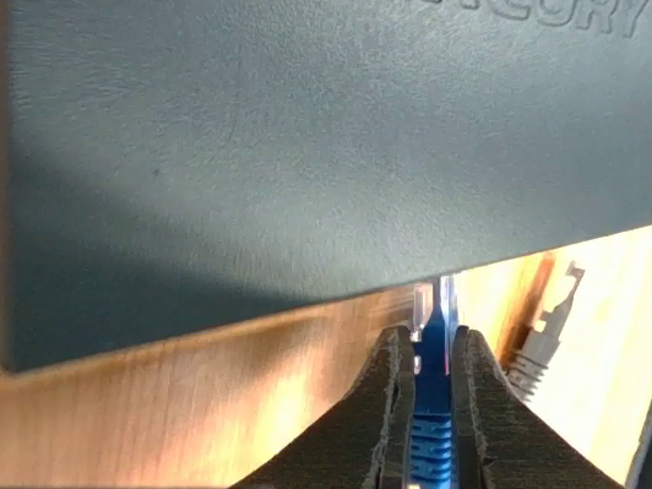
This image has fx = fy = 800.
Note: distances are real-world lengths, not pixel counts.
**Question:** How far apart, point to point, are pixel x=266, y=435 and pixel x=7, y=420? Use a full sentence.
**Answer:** Between pixel x=266, y=435 and pixel x=7, y=420, the distance is 51 mm.

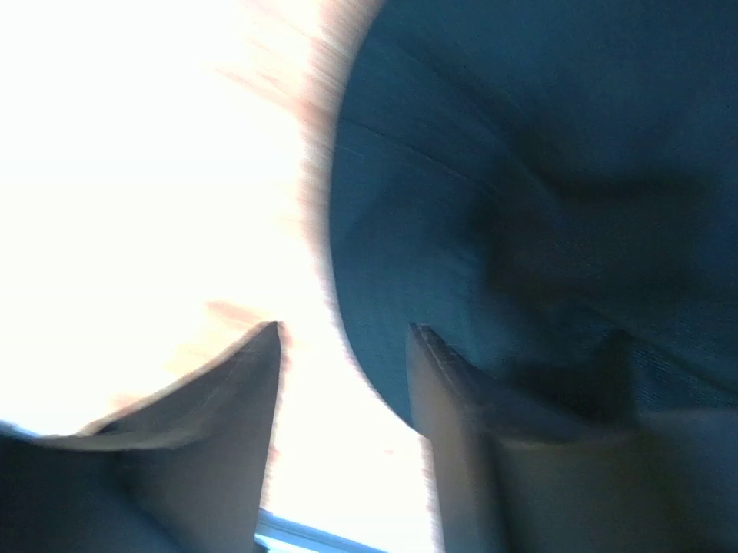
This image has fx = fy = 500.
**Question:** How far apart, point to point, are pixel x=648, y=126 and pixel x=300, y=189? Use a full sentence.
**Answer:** Between pixel x=648, y=126 and pixel x=300, y=189, the distance is 108 mm.

